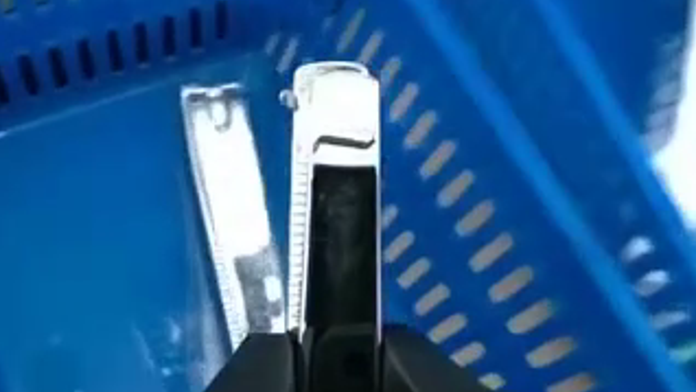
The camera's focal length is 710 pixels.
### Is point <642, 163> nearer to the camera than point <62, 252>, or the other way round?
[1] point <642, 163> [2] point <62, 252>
[1] point <642, 163>

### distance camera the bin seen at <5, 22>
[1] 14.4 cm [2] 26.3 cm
[1] 14.4 cm

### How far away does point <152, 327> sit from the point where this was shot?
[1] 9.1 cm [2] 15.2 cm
[2] 15.2 cm

